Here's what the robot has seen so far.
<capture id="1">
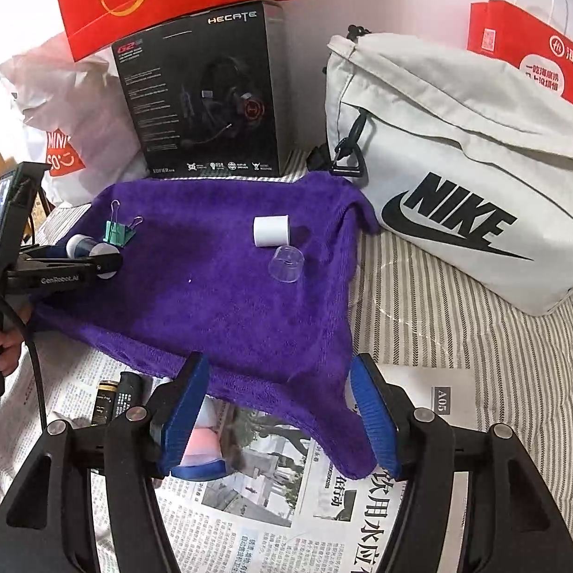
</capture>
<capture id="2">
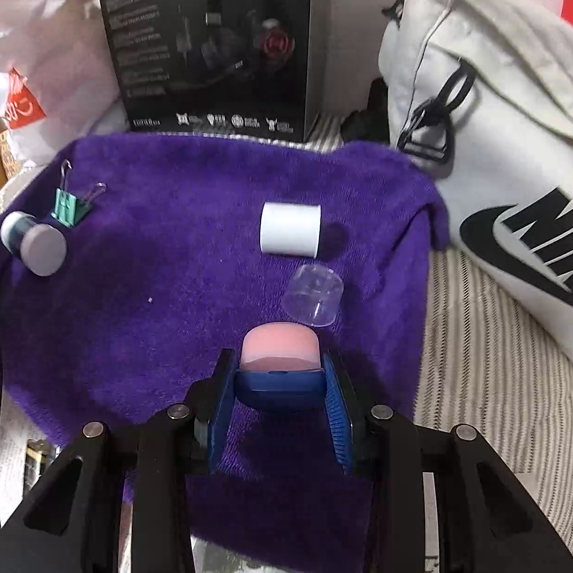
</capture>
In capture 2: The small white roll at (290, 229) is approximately 1.3 in in width.
